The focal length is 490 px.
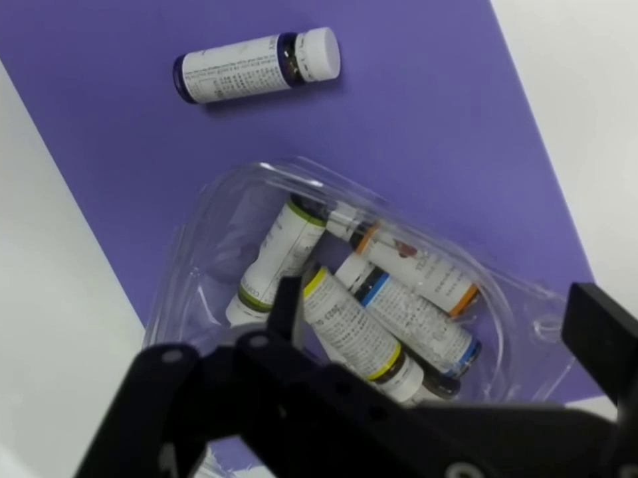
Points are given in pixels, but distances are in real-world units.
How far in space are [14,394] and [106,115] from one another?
0.247m

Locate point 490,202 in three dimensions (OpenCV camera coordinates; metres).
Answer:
(0.082, -0.017, 0.229)

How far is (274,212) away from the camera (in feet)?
0.857

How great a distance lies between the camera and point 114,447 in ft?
0.276

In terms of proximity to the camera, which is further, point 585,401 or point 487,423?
point 585,401

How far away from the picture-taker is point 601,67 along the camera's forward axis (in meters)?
0.198

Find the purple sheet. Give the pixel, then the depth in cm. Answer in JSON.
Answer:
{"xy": [416, 99], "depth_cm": 22.7}

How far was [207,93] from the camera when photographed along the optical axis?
0.241 m

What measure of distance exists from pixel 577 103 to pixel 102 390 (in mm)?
352

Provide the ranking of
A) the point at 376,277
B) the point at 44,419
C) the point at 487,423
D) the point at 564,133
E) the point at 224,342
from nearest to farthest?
the point at 487,423
the point at 564,133
the point at 376,277
the point at 224,342
the point at 44,419

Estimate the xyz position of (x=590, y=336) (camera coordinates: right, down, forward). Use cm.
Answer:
(8.0, 2.9, 14.0)

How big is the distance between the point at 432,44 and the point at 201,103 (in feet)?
0.382

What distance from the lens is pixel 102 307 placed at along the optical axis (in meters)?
0.335

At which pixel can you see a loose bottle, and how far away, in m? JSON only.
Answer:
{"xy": [256, 66], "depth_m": 0.224}

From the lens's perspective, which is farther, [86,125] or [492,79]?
[86,125]

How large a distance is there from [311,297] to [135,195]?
14.2 cm

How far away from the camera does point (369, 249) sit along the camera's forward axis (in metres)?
0.234

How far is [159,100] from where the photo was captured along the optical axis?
27.5 centimetres

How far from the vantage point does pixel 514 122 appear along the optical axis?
0.707 ft
